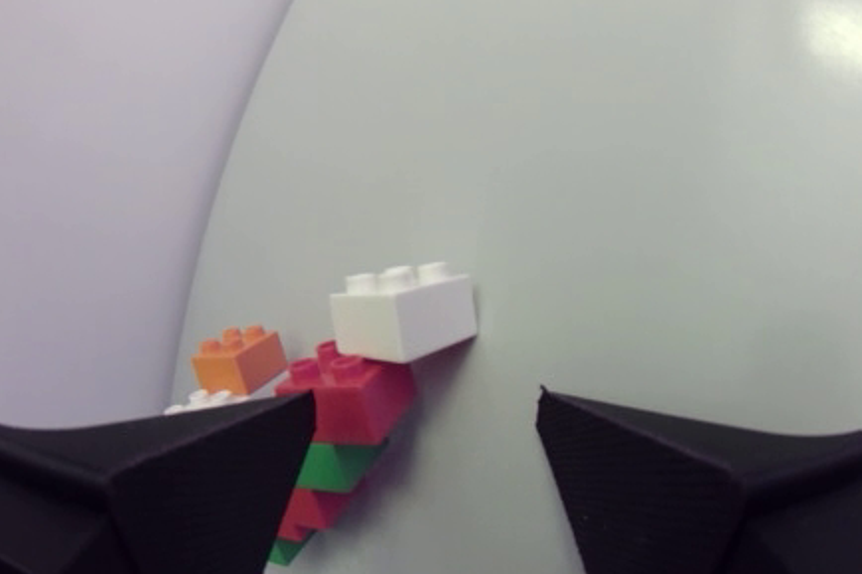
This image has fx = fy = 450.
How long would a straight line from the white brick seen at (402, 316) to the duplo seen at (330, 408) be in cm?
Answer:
3.4 cm
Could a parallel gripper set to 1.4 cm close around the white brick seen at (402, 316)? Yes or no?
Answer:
no
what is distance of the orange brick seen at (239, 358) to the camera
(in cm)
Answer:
17.7 cm
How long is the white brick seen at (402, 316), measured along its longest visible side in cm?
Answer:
4.3 cm
